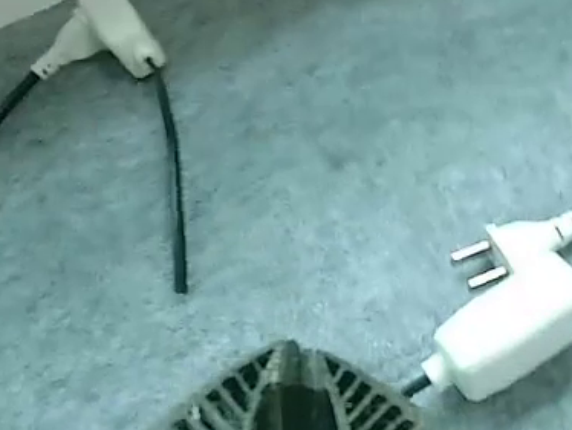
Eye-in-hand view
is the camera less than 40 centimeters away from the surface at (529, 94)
yes
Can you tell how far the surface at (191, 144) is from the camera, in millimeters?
about 344 millimeters
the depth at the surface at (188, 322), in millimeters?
about 282 millimeters
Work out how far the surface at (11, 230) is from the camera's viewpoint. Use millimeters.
about 343 millimeters
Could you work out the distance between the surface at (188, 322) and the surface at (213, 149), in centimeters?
about 9.3 centimeters
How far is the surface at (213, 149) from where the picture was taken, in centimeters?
about 33.7 centimeters
